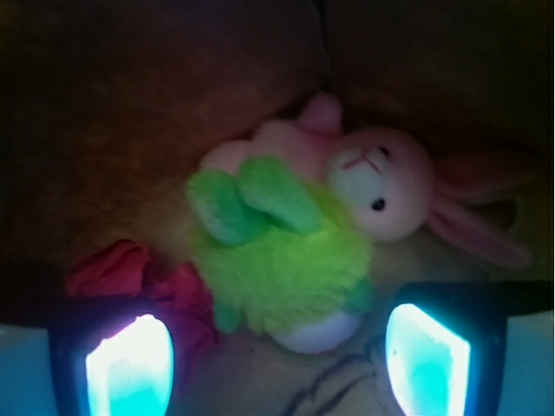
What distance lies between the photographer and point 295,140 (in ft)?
0.286
